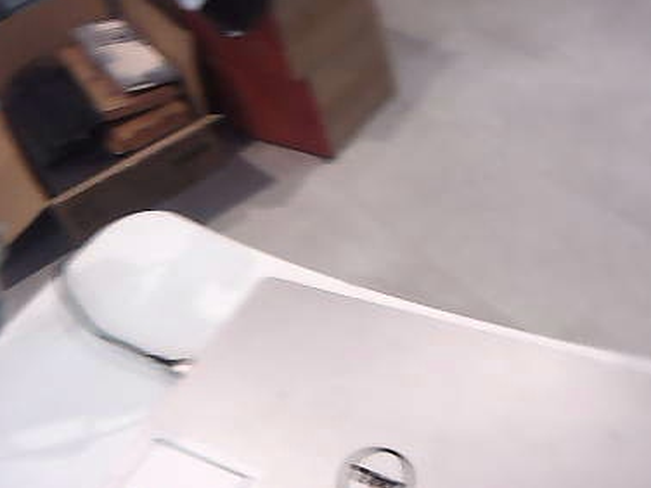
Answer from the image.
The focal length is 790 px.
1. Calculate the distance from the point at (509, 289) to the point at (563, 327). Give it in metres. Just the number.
0.131
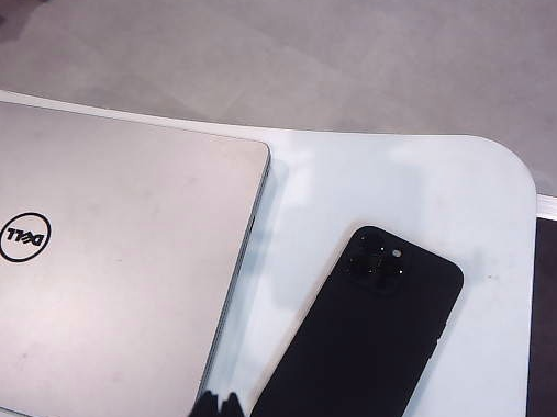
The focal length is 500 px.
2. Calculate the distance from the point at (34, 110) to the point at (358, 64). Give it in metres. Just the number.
1.047
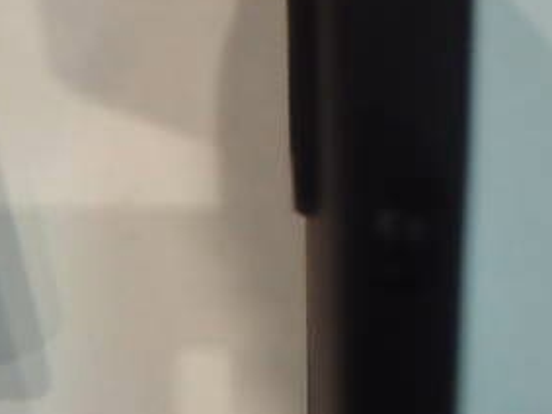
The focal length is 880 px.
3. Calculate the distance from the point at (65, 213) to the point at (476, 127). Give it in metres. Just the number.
0.075
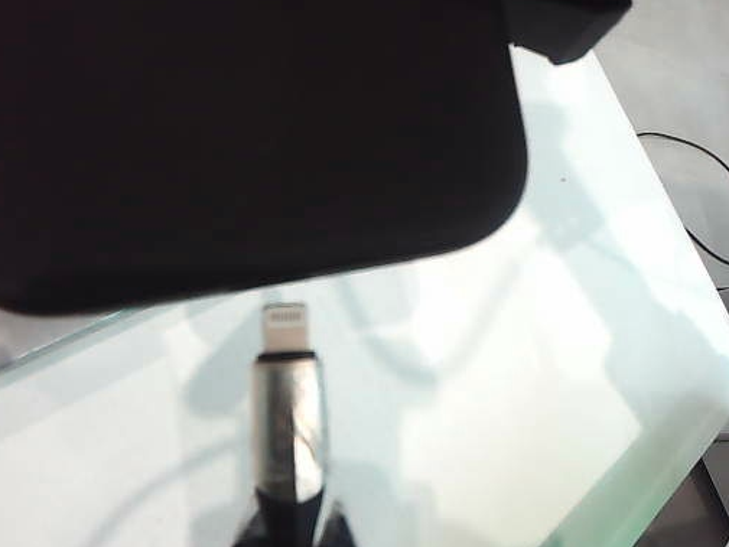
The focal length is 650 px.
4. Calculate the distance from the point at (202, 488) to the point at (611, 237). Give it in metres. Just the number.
0.257
